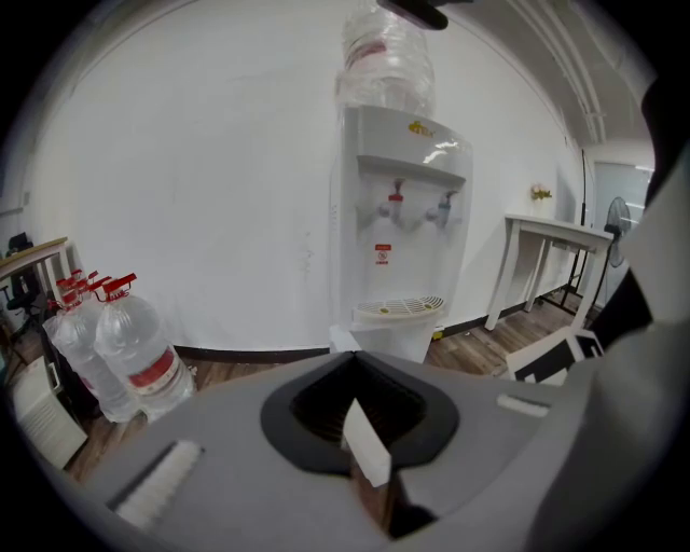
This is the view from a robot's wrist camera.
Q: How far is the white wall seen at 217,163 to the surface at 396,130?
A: around 54.5 cm
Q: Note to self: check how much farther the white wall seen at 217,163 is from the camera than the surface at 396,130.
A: around 16.4 cm
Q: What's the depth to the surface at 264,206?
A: around 46.7 cm
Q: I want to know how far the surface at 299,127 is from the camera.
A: around 40.3 cm
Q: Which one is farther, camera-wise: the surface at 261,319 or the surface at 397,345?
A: the surface at 261,319
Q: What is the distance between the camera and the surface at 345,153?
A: around 22.7 cm
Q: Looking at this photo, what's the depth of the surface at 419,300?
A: around 35.5 cm
